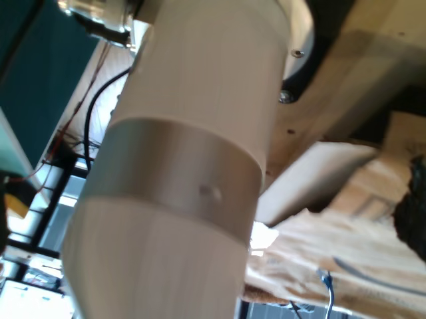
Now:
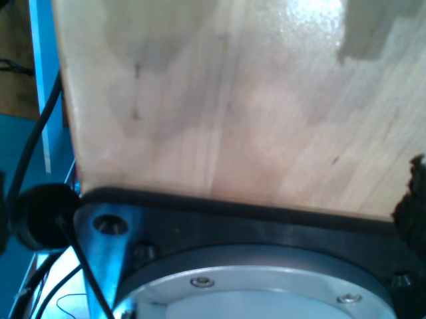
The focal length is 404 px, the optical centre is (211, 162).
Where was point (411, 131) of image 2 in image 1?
out of view
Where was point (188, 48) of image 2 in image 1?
out of view
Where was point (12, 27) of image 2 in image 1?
out of view
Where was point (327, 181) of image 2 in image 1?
out of view
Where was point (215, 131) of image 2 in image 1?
out of view
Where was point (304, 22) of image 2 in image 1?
out of view
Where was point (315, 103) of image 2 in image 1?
out of view
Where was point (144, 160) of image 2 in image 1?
out of view
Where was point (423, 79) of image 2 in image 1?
out of view
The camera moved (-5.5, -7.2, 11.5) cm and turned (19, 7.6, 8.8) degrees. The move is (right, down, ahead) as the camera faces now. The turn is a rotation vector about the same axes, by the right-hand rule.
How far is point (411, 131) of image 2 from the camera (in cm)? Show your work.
Same point in image 1: out of view, so can't triangulate
Estimated depth: about 11.2 cm
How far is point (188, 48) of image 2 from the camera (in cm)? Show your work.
Same point in image 1: out of view, so can't triangulate
Estimated depth: about 9.7 cm
